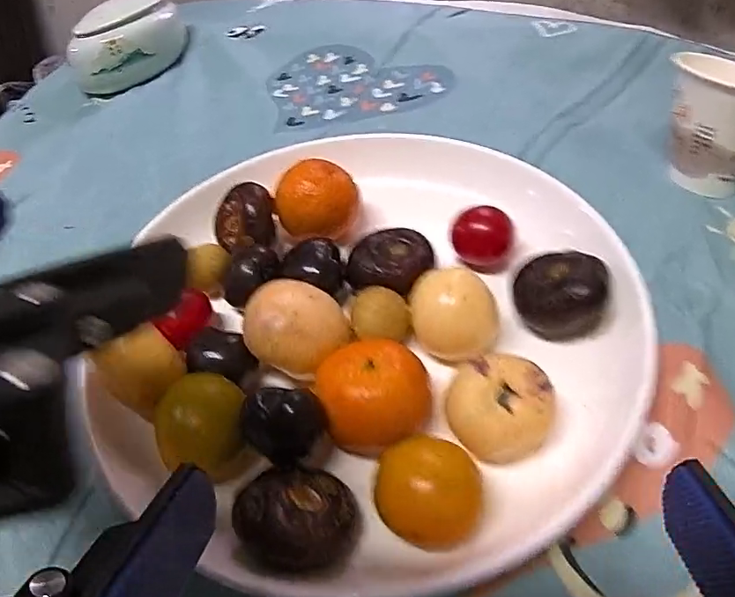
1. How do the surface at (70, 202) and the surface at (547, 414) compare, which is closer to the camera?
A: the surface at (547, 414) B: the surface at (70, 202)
A
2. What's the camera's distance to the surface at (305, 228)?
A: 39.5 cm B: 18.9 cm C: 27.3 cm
C
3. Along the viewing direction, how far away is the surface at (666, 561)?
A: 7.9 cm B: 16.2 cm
B
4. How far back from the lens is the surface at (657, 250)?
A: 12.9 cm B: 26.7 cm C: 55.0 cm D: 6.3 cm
B
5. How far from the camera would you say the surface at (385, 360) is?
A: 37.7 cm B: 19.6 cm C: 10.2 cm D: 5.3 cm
B
